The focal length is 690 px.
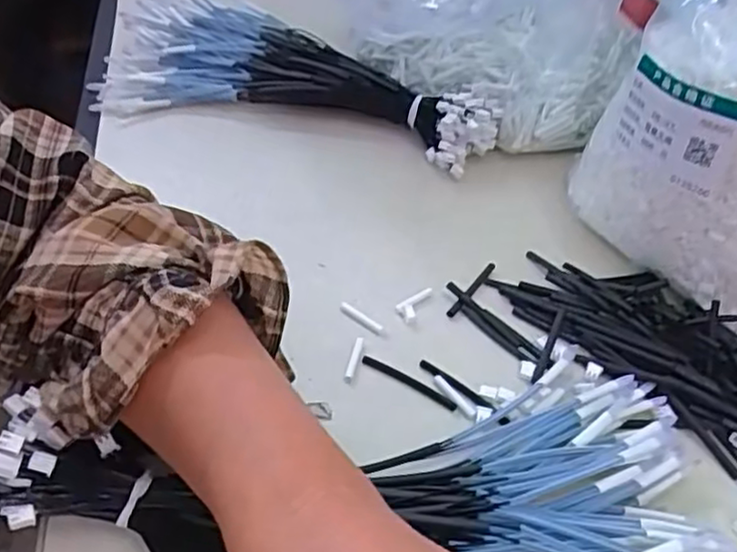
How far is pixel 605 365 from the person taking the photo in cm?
34.4

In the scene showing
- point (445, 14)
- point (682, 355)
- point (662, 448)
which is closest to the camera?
point (662, 448)

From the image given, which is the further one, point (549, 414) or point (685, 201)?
point (685, 201)

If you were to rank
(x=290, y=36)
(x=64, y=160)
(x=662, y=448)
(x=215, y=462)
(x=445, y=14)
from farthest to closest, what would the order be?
(x=290, y=36) > (x=445, y=14) > (x=662, y=448) > (x=64, y=160) > (x=215, y=462)

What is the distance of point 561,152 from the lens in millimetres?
494

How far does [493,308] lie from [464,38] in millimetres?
224

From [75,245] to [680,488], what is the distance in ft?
0.855

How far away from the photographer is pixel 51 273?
23.4 cm

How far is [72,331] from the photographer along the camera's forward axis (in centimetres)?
23.1

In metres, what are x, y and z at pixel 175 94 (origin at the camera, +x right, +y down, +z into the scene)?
(-0.139, -0.130, 0.489)

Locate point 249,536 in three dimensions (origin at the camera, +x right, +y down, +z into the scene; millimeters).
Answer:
(-28, 61, 160)

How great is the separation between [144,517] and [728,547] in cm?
21.1

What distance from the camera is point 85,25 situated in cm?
103.4

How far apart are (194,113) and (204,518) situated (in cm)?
32.0

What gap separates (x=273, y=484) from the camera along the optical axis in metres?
0.166

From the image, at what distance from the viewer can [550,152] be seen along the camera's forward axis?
0.493 metres

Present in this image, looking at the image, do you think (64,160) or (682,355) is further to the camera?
(682,355)

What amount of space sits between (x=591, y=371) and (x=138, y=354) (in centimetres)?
22.3

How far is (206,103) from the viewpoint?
1.609 ft

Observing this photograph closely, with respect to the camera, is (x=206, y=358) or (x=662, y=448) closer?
(x=206, y=358)

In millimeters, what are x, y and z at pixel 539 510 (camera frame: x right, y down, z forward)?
(63, 87, 259)

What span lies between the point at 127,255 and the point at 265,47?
329 mm

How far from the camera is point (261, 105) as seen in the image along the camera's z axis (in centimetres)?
49.5
